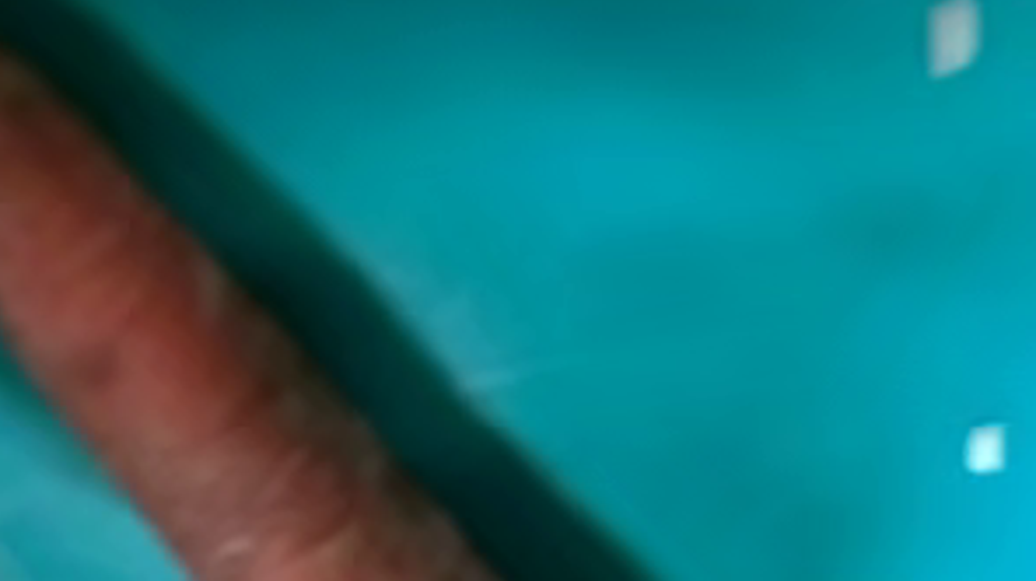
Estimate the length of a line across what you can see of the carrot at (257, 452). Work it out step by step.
Real size ≈ 1.8 cm
Edges: (165, 536), (328, 388)
Size in pixels = sqrt((328 - 165)^2 + (536 - 388)^2) = 220 px
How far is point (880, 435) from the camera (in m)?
0.119
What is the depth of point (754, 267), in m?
0.107
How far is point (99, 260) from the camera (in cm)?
8.7
